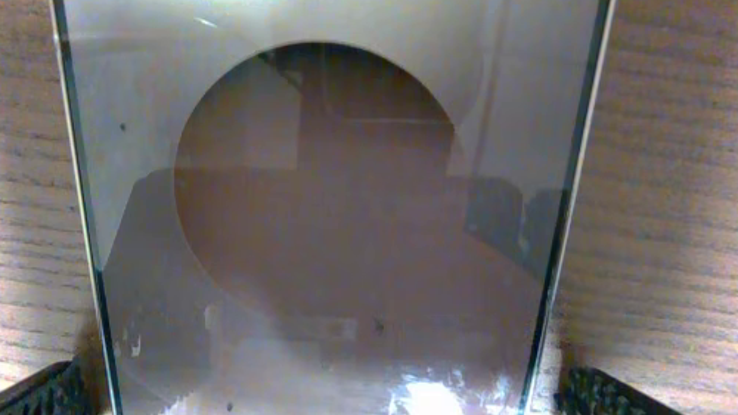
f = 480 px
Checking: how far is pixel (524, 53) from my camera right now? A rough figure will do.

The range from the camera to pixel (524, 53) is 3in.

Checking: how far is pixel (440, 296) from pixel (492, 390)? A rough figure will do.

As the crow flies, pixel (440, 296) to pixel (492, 390) is 1in.

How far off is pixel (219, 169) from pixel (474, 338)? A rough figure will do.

In the real scene, pixel (474, 338) and pixel (219, 169) are separated by 2in, point to point.

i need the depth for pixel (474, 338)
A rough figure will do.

Relative to the camera, pixel (474, 338) sits at a depth of 4in.

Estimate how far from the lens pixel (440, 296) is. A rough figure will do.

The camera sees pixel (440, 296) at a depth of 3in.

